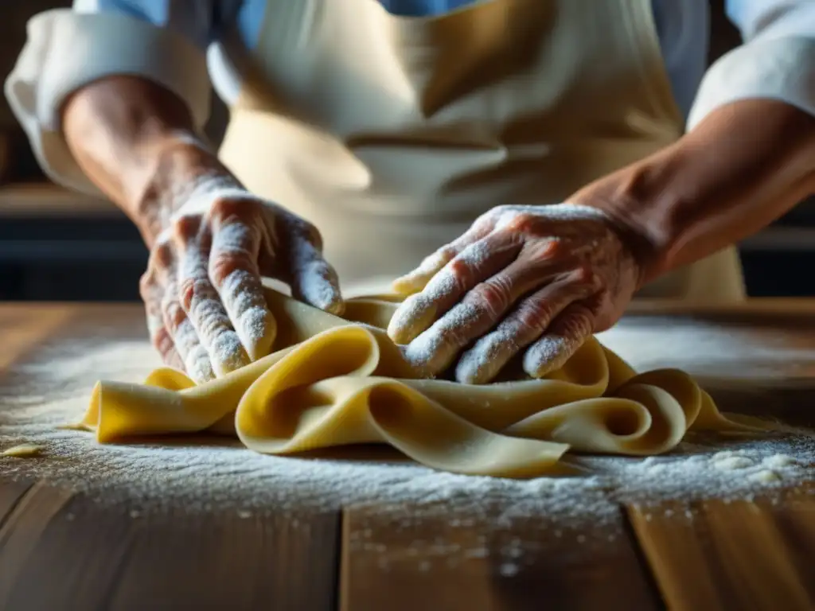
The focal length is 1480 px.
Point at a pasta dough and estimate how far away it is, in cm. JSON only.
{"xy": [408, 407], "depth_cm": 92.0}
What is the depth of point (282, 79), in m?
1.373
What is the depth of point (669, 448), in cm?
91.9
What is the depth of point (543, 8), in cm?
130.9
